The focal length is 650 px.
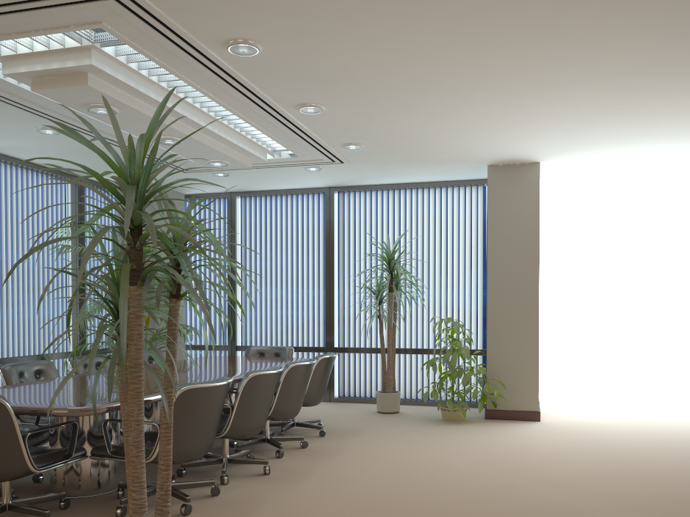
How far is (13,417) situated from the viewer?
363 cm

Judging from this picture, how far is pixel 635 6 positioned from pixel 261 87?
8.75 feet

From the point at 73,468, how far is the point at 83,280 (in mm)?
2945

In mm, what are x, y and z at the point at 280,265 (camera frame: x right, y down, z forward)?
(-946, 113, 9491)

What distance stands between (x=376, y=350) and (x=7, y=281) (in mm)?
4649

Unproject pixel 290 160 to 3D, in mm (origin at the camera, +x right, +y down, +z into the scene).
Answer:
(-628, -1122, 7611)

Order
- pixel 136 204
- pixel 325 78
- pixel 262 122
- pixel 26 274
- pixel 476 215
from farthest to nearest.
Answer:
pixel 476 215 → pixel 26 274 → pixel 262 122 → pixel 325 78 → pixel 136 204

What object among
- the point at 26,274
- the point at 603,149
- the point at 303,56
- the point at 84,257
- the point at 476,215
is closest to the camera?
the point at 84,257

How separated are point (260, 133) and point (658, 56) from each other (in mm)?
3578

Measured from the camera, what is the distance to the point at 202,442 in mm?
4230

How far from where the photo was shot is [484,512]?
4079mm

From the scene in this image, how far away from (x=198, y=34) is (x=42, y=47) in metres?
1.12

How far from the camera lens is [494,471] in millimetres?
5113

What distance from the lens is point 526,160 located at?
757 cm

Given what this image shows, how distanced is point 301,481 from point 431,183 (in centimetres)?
507

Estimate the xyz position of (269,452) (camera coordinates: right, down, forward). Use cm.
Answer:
(-70, 179, 584)

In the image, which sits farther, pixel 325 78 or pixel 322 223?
pixel 322 223

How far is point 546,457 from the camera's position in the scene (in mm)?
5621

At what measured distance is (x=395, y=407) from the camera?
8.02 meters

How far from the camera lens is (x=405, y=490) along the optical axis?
4599 millimetres

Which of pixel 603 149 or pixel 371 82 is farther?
pixel 603 149

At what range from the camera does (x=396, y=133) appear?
644 cm

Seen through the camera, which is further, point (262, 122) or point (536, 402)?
point (536, 402)
